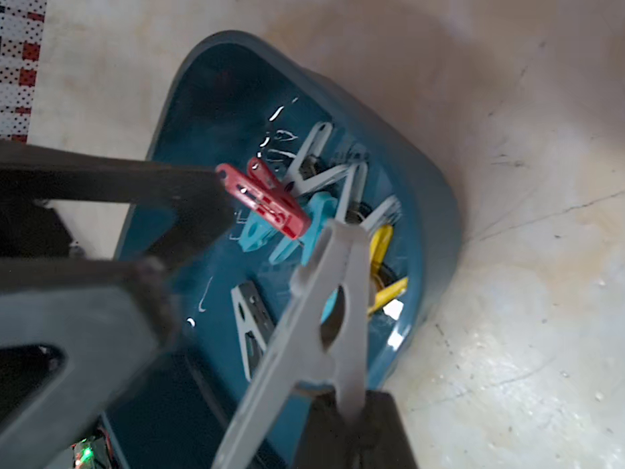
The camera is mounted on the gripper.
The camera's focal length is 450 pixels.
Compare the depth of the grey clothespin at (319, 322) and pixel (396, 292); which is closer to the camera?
The grey clothespin at (319, 322)
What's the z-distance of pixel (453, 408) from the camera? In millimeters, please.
218 millimeters
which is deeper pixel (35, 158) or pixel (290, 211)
Pixel (290, 211)
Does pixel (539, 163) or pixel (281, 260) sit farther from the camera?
Pixel (281, 260)
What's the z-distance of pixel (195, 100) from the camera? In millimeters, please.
235 millimeters
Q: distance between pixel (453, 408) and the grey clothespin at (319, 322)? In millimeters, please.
157 millimeters
